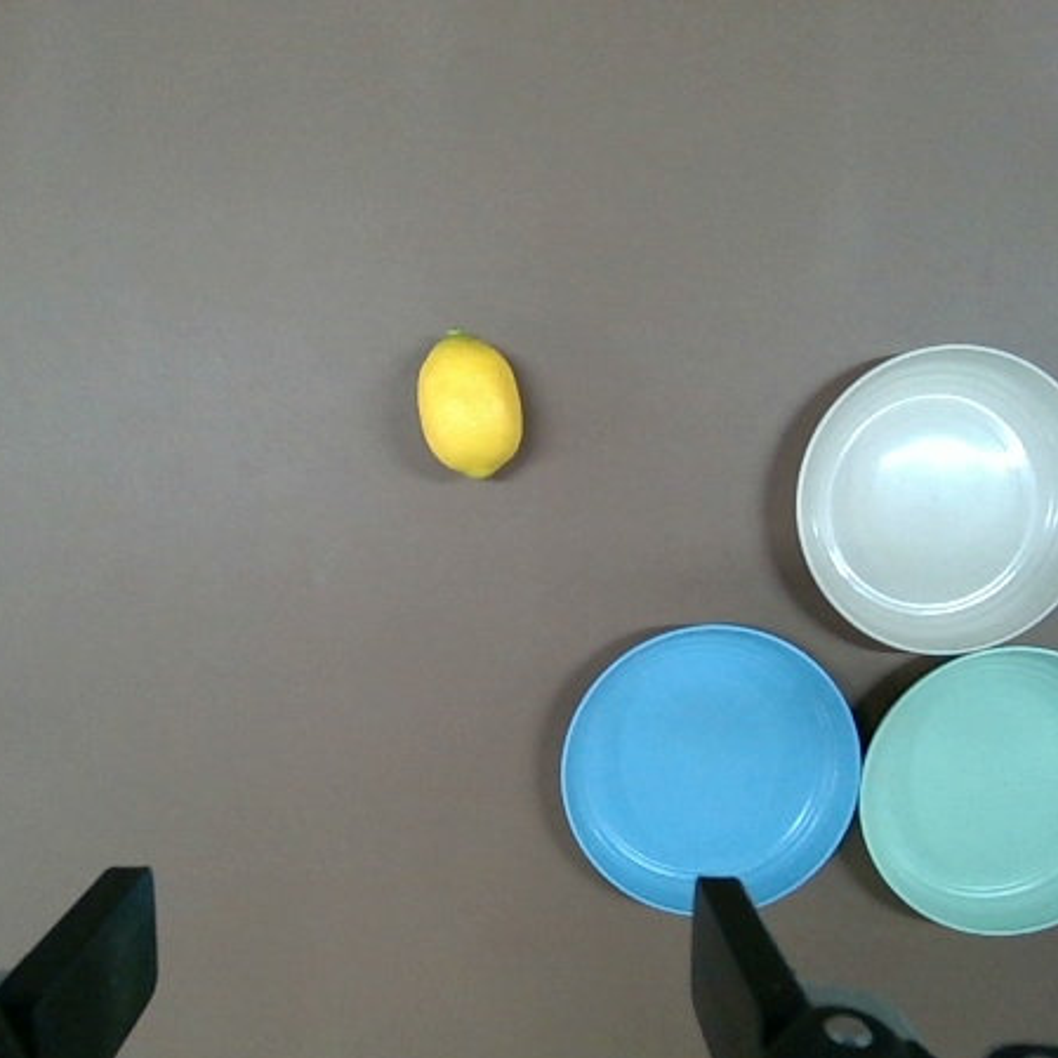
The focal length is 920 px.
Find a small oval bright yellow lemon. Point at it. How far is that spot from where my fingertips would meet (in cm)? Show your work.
Where the fingertips would meet: at (426, 921), depth: about 16.4 cm
Small oval bright yellow lemon: at (467, 387), depth: about 54.2 cm
Ahead = object depth - fingertip depth = 54.2 - 16.4 = 37.8 cm
Right of the fingertips: about 0.1 cm
Down from the fingertips: about -17.4 cm
Straight-line distance = sqrt(ahead^2 + right^2 + down^2) = sqrt(37.8^2 + 0.1^2 + (-17.4)^2) = 41.6 cm
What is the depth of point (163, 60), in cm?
58.0
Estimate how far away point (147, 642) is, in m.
0.617
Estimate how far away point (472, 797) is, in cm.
62.6
